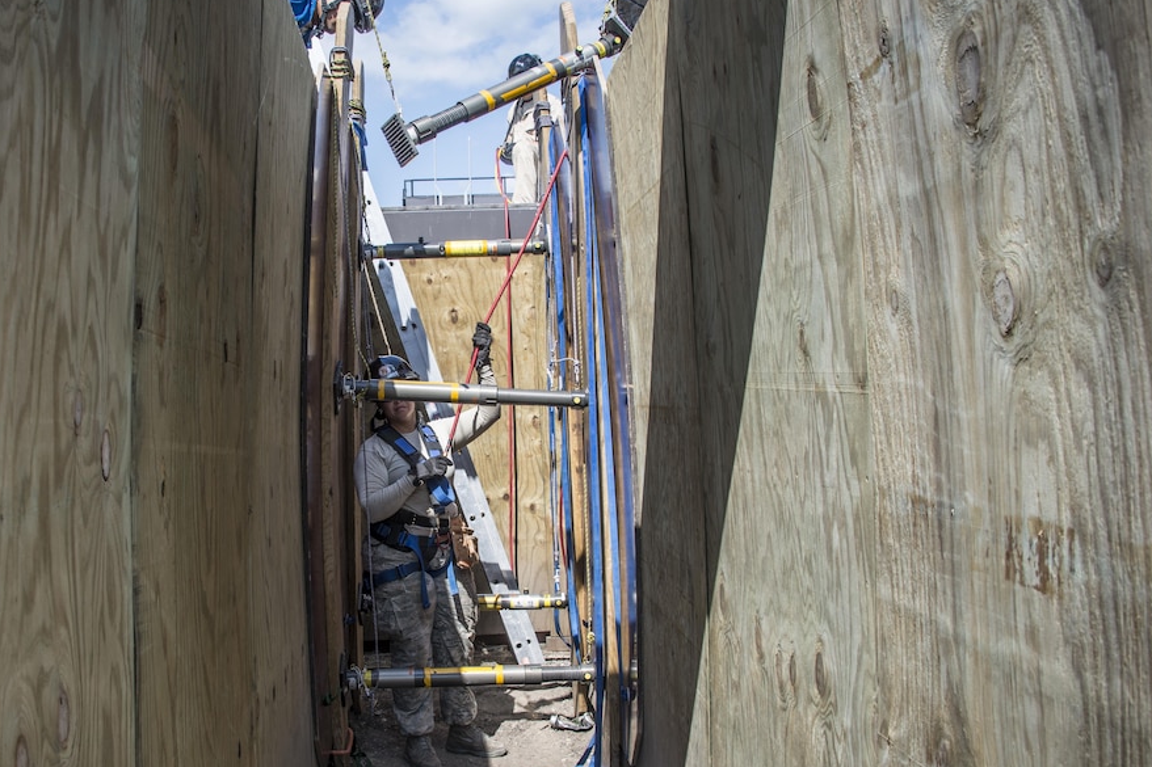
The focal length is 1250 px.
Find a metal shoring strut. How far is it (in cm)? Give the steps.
Location: (458, 392)
Edge pixels: (336, 386), (588, 399)
Size in pixels = √((588 - 336)² + (399 - 386)²) = 252 px
Actual size ≈ 90.1 cm
Distance = focal length × actual size / size in pixels = 1250 × 90.1 / 252 = 446.9 cm
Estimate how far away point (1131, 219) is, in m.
1.750
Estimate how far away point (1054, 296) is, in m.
1.860
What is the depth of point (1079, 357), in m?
1.832
